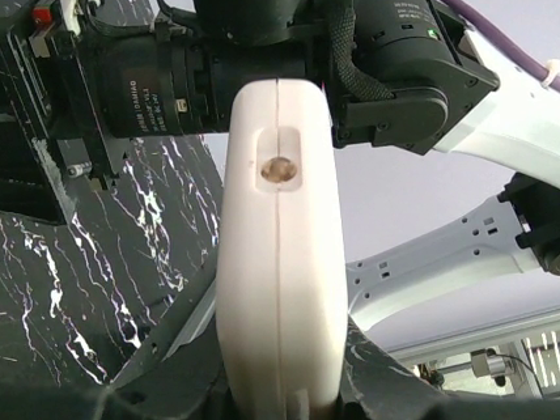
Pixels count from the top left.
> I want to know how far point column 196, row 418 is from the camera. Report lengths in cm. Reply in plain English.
That's 5.8 cm.
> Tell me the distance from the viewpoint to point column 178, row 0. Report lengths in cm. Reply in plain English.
About 77.1 cm.
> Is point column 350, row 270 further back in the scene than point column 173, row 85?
yes
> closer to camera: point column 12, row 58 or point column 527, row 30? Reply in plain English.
Point column 12, row 58 is closer to the camera.
